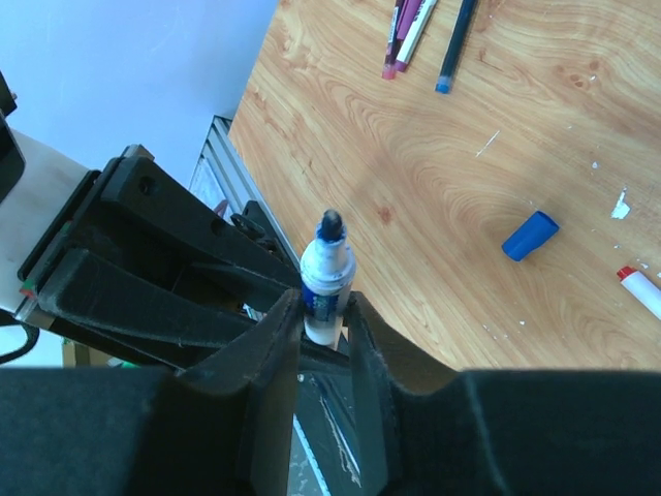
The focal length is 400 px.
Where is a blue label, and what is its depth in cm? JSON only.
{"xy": [320, 307], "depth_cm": 12.3}
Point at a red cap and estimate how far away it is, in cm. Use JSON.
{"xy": [625, 271], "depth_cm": 20.6}
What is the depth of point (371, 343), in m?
0.095
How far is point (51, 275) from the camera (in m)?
0.134
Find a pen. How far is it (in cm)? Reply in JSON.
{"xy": [460, 33], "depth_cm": 29.3}
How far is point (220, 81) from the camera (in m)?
0.617
